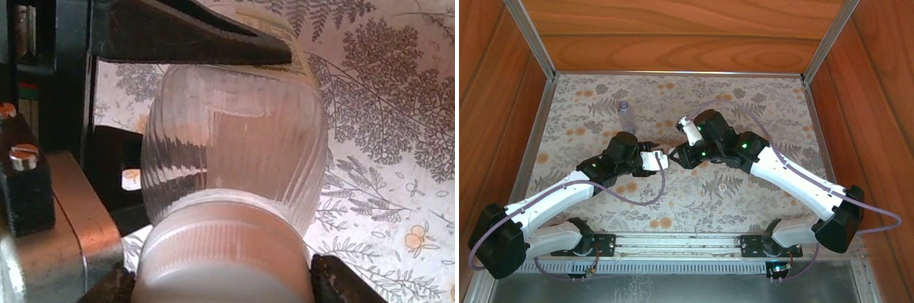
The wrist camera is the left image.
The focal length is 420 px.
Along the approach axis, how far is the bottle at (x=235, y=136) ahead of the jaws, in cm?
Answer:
4 centimetres forward.
